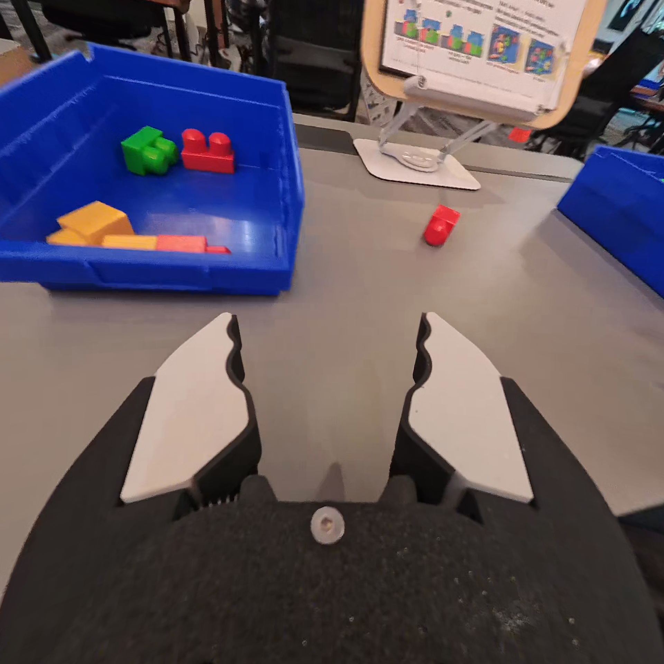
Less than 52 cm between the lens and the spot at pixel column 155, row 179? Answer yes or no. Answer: Yes
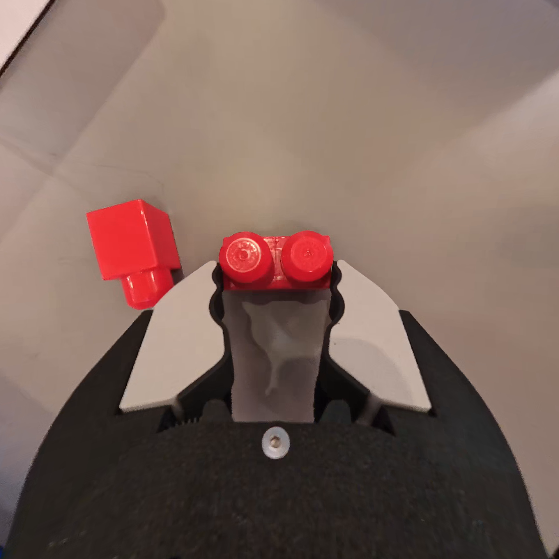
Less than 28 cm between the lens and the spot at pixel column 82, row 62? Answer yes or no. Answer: Yes
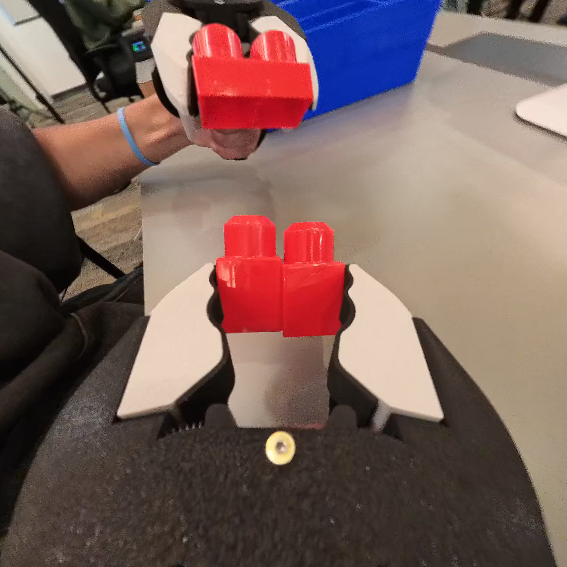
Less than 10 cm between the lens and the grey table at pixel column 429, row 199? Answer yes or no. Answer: No
